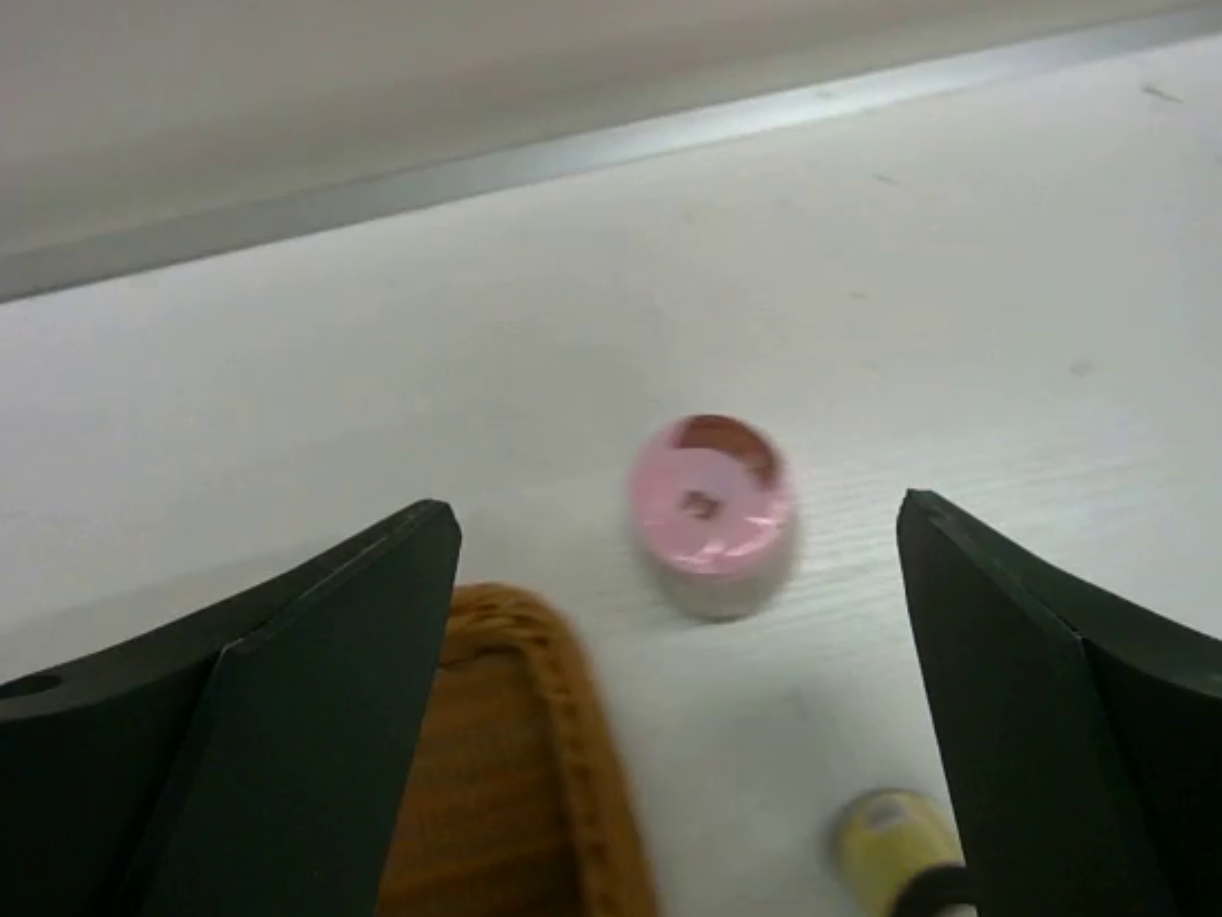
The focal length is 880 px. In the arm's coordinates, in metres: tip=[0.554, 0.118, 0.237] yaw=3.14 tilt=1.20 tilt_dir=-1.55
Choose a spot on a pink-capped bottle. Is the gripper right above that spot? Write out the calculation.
Pink-capped bottle: at (712, 509)
Where the gripper would land: (734, 620)
Offset right in the picture ≈ -0.001 m
Offset up in the picture ≈ 0.023 m
Picture right, in the arm's axes = (cos(yaw), sin(yaw)) = (cos(3.14), sin(3.14)) = (-1.000, 0.002)
Picture up, in the arm's axes = (-sin(yaw), cos(yaw)) = (-0.002, -1.000)
Move = offset right × picture right + offset up × picture up = -0.001 × (-1.000, 0.002) + 0.023 × (-0.002, -1.000) = (0.001, -0.023) m
Target = tip + move = (0.554, 0.118) + (0.001, -0.023) = (0.555, 0.095) m
Length of the move = √(0.001² + (-0.023)²) = 0.023 m
Lined up (within 0.02 m)? 0.023 ≥ 0.02, so no
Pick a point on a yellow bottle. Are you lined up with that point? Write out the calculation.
Yellow bottle: at (890, 842)
Where the gripper would land: (734, 620)
Offset right in the picture ≈ 0.051 m
Offset up in the picture ≈ -0.075 m
Picture right, in the arm's axes = (cos(yaw), sin(yaw)) = (cos(3.14), sin(3.14)) = (-1.000, 0.002)
Picture up, in the arm's axes = (-sin(yaw), cos(yaw)) = (-0.002, -1.000)
Move = offset right × picture right + offset up × picture up = 0.051 × (-1.000, 0.002) + (-0.075) × (-0.002, -1.000) = (-0.051, 0.075) m
Target = tip + move = (0.554, 0.118) + (-0.051, 0.075) = (0.503, 0.193) m
Length of the move = √((-0.051)² + 0.075²) = 0.091 m
Lined up (within 0.02 m)? 0.091 ≥ 0.02, so no
